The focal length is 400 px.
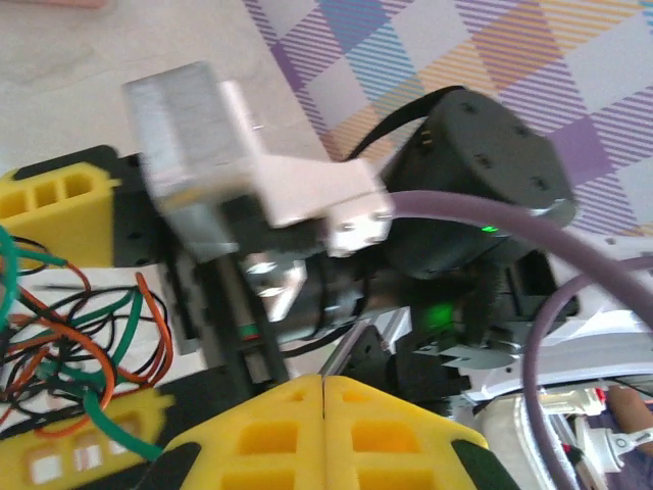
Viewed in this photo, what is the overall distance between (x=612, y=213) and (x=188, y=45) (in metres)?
0.621

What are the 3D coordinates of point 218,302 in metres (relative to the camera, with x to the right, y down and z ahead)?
(-0.035, 0.020, 0.139)

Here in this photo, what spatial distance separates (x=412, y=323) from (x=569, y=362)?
0.632 feet

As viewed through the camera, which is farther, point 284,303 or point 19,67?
point 19,67

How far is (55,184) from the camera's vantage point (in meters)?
0.150

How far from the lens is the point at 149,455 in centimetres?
11.2

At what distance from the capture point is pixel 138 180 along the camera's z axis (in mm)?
157

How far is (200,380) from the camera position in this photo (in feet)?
0.411

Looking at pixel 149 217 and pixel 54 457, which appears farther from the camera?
pixel 149 217

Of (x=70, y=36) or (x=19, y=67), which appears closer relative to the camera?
(x=19, y=67)

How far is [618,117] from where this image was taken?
0.529 meters

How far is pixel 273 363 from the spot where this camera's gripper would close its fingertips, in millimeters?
47

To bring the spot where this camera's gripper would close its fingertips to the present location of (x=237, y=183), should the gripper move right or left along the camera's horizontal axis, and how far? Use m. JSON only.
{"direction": "left", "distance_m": 0.020}

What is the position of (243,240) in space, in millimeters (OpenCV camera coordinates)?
(-18, -1, 96)

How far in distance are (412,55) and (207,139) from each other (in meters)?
0.604

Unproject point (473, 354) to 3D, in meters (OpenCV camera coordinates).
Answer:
(0.081, 0.057, 0.212)

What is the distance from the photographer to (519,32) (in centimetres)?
54.1

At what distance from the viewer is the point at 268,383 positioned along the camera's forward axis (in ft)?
0.445

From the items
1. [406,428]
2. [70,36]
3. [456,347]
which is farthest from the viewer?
[70,36]

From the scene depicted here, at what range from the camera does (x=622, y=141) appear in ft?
1.764

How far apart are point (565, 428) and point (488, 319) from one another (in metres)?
1.131

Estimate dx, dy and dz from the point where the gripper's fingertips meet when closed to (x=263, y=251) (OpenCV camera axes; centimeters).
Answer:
(-1.4, -3.4, 0.2)

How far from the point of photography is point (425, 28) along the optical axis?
0.588m

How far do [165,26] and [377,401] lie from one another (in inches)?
20.17

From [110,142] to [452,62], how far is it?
19.08 inches

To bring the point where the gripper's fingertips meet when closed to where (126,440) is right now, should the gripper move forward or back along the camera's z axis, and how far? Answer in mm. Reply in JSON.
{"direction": "forward", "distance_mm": 19}

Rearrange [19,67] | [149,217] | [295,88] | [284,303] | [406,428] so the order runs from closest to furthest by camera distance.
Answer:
[406,428] < [284,303] < [149,217] < [19,67] < [295,88]
